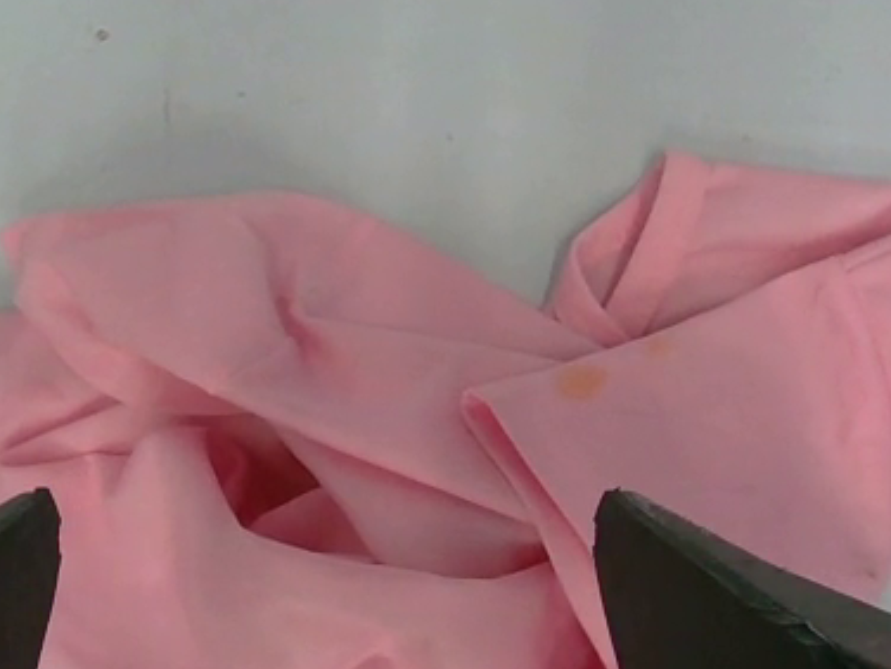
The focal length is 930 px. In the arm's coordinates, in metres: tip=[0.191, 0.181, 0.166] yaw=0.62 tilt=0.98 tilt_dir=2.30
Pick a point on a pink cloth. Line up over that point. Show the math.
Pink cloth: pixel (325, 456)
Where the gripper would land: (389, 503)
Offset right in the image: about -0.016 m
Offset up in the image: about 0.012 m
Image right, in the arm's axes = (cos(yaw), sin(yaw)) = (cos(0.62), sin(0.62)) = (0.814, 0.581)
Image up, in the arm's axes = (-sin(yaw), cos(yaw)) = (-0.581, 0.814)
Move = offset right * image right + offset up * image up = -0.016 * (0.814, 0.581) + 0.012 * (-0.581, 0.814) = (-0.020, 0.000) m
Target = tip + move = (0.191, 0.181) + (-0.020, 0.000) = (0.171, 0.181) m
Distance to move = sqrt((-0.020)^2 + 0.000^2) = 0.02000 m
Already lined up (within 0.02 m)? 0.02000 >= 0.02, so no
